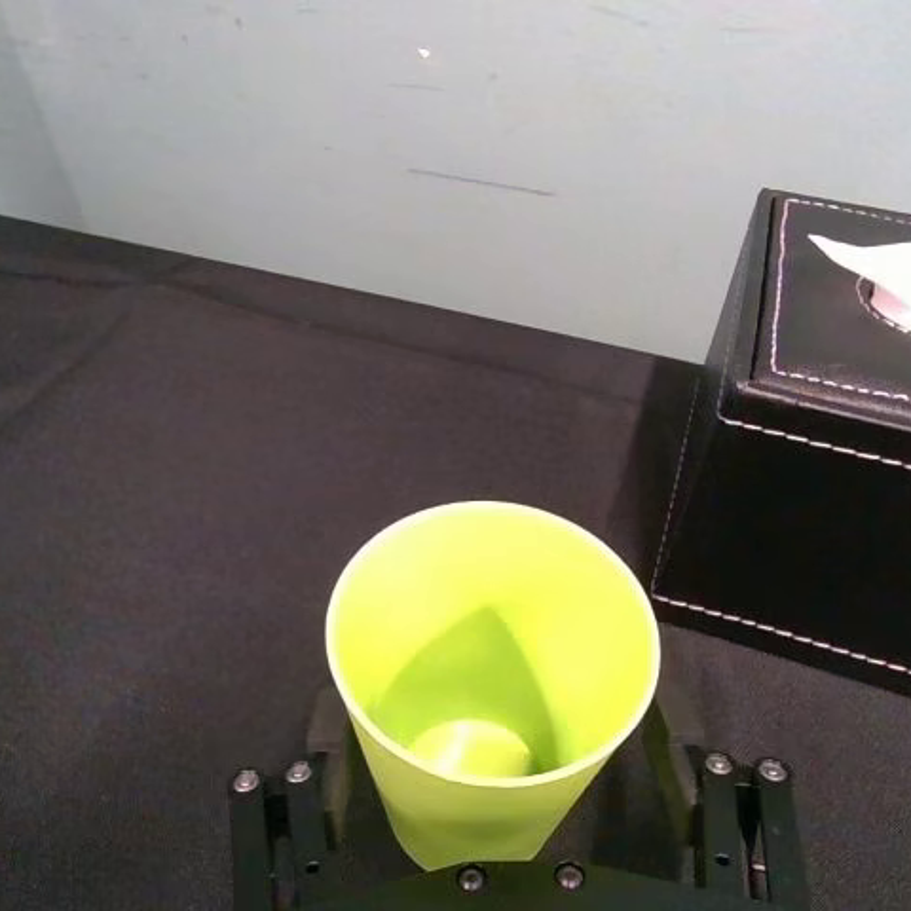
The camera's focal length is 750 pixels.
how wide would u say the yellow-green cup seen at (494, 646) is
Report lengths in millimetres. 64 mm
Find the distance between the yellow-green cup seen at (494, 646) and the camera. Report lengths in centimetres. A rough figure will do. 19 cm
